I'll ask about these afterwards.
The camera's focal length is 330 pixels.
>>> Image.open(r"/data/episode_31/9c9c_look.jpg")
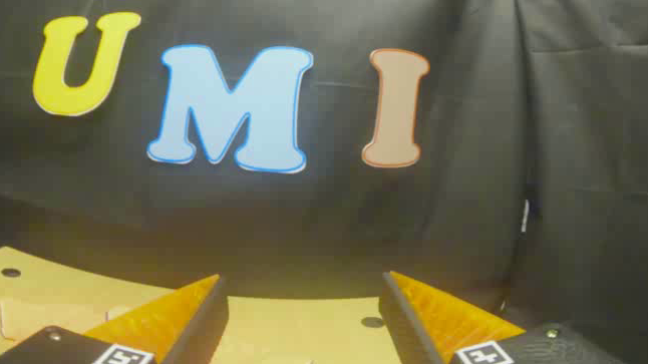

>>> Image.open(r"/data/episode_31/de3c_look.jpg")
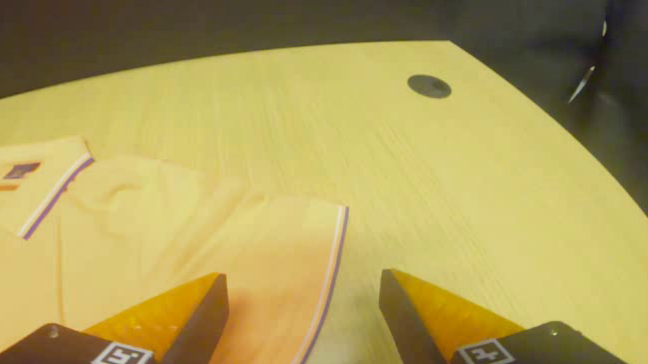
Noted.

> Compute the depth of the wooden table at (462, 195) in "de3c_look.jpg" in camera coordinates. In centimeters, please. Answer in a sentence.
It's 22.6 centimetres away.
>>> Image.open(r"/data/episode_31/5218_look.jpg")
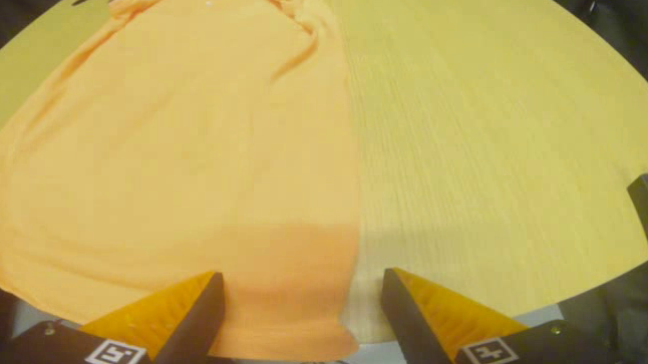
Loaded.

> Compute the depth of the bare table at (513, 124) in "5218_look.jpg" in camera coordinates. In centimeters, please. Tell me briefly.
21.9 centimetres.
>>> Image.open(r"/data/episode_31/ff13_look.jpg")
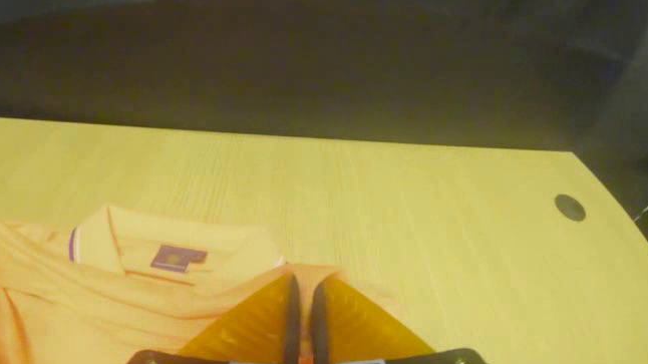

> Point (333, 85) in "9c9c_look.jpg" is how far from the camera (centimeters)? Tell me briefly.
About 67.1 centimetres.
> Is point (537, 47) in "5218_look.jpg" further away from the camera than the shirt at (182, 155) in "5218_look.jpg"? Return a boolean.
True
